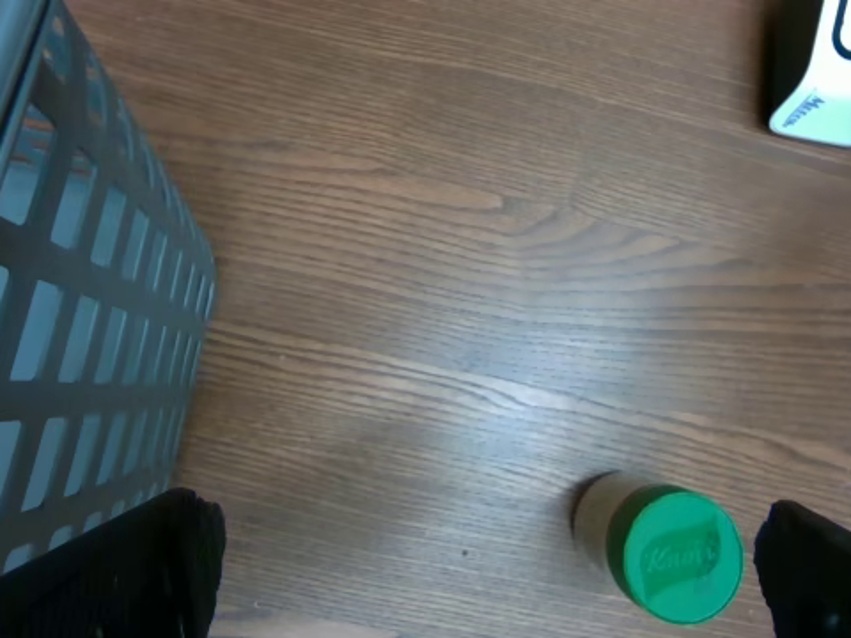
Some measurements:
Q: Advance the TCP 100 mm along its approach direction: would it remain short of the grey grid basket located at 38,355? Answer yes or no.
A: no
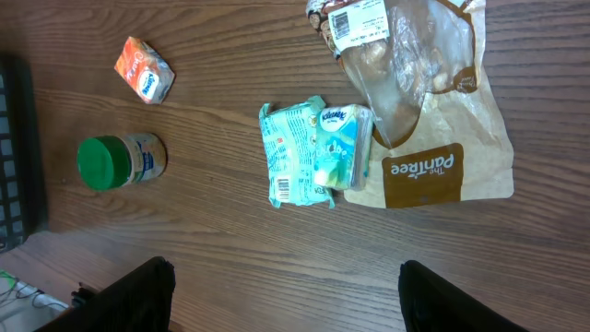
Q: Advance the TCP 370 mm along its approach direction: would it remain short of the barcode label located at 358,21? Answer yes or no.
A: no
